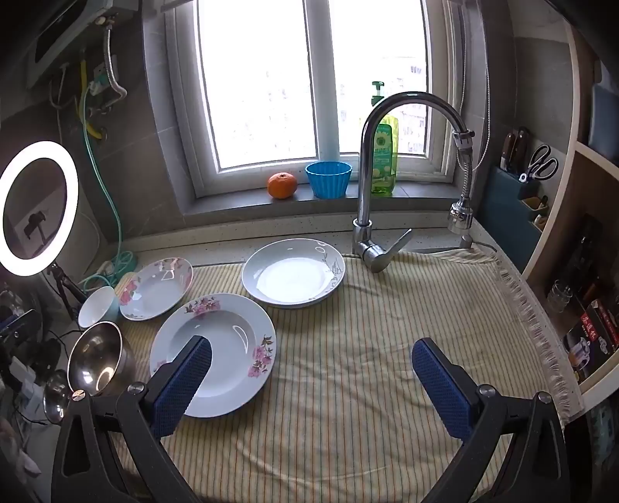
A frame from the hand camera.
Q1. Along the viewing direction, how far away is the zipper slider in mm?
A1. There isn't a zipper slider in this view.

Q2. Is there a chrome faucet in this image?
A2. Yes.

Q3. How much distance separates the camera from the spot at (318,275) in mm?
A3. 431 mm.

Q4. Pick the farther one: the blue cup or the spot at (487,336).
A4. The blue cup.

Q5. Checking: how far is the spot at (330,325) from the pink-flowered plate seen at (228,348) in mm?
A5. 155 mm.

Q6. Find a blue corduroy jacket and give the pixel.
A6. I don't see any blue corduroy jacket in this image.

